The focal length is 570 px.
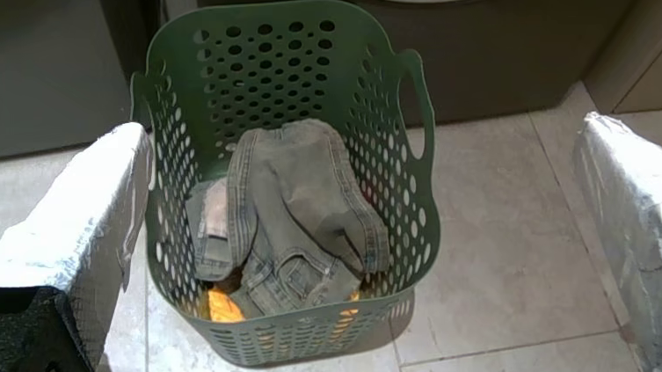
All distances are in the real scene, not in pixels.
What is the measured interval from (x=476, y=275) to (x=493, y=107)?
0.306 metres

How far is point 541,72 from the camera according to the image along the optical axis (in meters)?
0.934

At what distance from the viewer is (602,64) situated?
3.356 feet

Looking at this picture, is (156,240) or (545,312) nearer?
(156,240)

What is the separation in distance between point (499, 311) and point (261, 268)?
36.5 centimetres

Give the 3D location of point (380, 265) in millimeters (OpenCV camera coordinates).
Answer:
(61, 97, 713)

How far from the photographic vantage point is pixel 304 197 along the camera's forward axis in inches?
28.84

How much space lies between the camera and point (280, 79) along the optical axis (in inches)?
31.40

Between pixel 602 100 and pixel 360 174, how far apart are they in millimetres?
542

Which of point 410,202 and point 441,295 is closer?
point 410,202

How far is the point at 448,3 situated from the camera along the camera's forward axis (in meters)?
0.745

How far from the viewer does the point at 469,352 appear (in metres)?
0.822

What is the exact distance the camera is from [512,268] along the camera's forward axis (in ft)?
2.936

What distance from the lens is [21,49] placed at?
28.31 inches

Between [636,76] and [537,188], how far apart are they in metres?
0.255

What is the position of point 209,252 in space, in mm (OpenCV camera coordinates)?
(-155, 85, 734)

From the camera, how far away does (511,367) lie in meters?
0.815

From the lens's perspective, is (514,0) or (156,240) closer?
(156,240)

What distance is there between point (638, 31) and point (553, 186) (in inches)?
11.11

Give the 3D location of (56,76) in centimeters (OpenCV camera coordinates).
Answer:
(-37.9, -15.2, 77.4)

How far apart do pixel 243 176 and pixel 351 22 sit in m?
0.240
